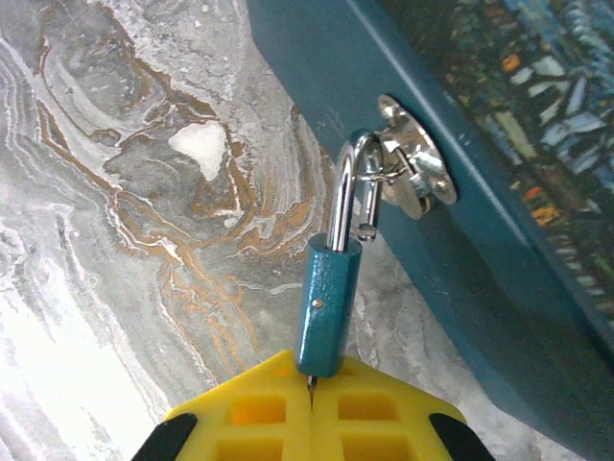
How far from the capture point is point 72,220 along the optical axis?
0.125 m

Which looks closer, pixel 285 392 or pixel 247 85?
pixel 285 392

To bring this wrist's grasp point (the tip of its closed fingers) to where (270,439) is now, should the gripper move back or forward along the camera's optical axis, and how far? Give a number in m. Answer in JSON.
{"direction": "back", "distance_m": 0.035}

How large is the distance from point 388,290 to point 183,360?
0.070m

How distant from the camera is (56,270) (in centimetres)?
12.3

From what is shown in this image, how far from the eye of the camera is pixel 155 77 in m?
0.134

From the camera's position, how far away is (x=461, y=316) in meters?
0.103

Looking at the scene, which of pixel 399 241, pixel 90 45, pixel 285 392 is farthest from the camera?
pixel 90 45

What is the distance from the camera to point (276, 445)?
0.058 meters

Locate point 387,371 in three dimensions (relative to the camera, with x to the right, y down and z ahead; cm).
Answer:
(2.5, 4.6, 12.2)

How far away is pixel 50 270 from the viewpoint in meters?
0.123

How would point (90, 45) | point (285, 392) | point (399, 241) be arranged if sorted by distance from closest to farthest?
point (285, 392)
point (399, 241)
point (90, 45)

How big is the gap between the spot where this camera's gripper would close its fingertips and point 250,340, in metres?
0.034

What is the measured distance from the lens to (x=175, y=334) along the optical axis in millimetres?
121

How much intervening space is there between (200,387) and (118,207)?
0.066 metres

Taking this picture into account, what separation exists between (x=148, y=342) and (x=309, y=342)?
0.071m

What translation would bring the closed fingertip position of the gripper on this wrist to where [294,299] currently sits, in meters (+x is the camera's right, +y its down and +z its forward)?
(-0.006, -0.013, 0.030)

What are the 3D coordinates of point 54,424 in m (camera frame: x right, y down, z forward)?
(-0.080, 0.061, 0.116)

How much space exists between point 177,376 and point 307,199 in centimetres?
7.1

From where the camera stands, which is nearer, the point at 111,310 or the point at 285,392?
the point at 285,392

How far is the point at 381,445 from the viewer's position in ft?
0.196

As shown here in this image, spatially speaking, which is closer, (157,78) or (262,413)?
(262,413)

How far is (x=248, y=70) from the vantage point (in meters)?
0.135

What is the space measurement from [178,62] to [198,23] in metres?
0.017

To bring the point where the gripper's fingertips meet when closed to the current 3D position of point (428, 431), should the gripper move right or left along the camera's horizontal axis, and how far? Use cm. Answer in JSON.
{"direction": "right", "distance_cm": 1.8}

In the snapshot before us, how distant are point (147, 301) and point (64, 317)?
0.027 metres

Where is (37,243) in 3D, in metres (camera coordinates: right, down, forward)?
(-0.091, 0.005, 0.124)
